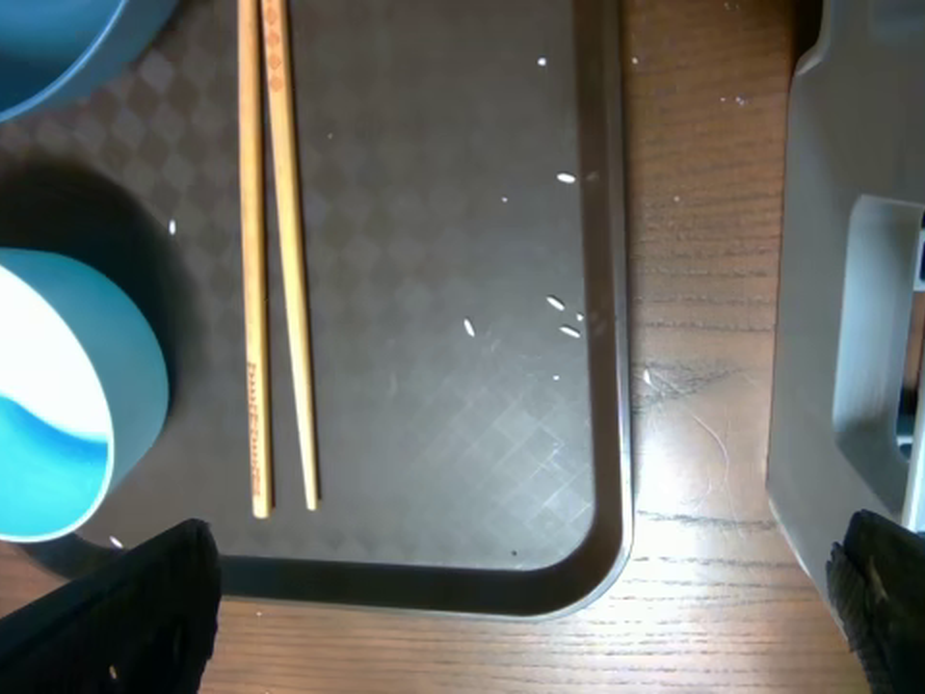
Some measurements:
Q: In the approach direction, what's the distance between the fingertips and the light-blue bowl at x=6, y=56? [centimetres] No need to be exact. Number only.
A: 18
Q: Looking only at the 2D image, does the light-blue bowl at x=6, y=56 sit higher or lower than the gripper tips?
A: higher
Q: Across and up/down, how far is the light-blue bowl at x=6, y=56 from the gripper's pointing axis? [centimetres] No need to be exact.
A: 19 left, then 7 up
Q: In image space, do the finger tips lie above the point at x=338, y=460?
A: no
